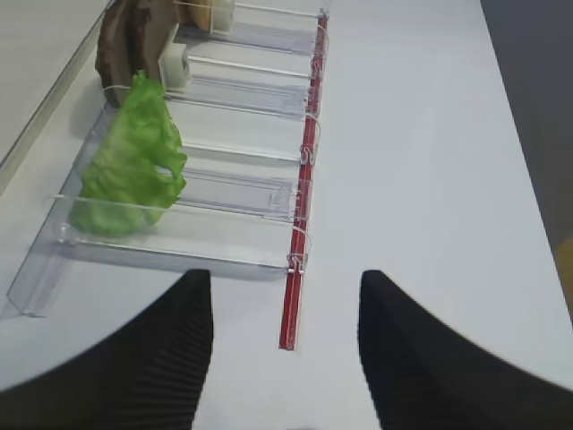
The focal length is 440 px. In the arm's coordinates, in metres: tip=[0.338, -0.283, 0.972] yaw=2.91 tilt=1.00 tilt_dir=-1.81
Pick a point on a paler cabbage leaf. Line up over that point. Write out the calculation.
Paler cabbage leaf: pixel (130, 160)
Going straight down, the gripper lands at: (277, 411)
Error right in the picture ≈ -0.102 m
Error up in the picture ≈ 0.141 m
Picture right, in the arm's axes = (cos(yaw), sin(yaw)) = (cos(2.91), sin(2.91)) = (-0.973, 0.230)
Picture up, in the arm's axes = (-sin(yaw), cos(yaw)) = (-0.230, -0.973)
Move = error right · picture right + error up · picture up = -0.102 · (-0.973, 0.230) + 0.141 · (-0.230, -0.973) = (0.067, -0.161) m
Target = tip + move = (0.338, -0.283) + (0.067, -0.161) = (0.405, -0.444) m
Length of the move = √(0.067² + (-0.161)²) = 0.174 m
Lined up to begin with (within 0.02 m)? 0.174 ≥ 0.02, so no
